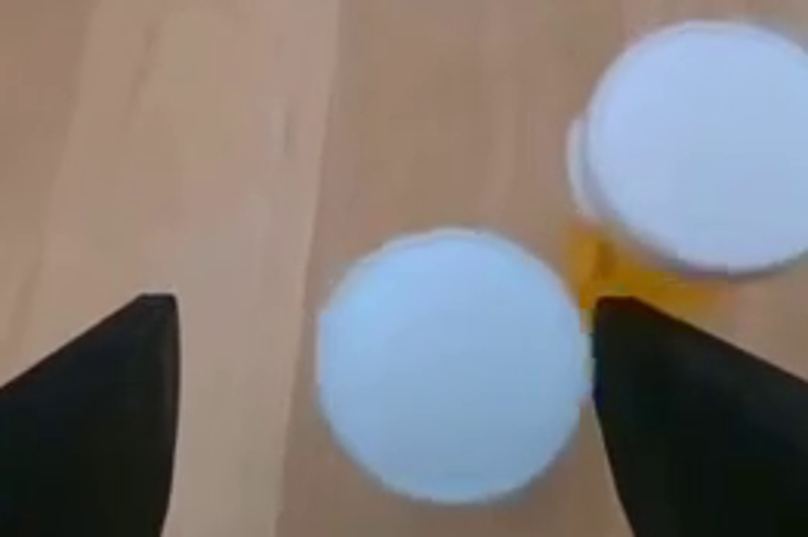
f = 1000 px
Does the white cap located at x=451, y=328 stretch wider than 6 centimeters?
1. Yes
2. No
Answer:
2. No
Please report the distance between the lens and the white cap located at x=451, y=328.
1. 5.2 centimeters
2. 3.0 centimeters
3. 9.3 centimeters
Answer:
3. 9.3 centimeters
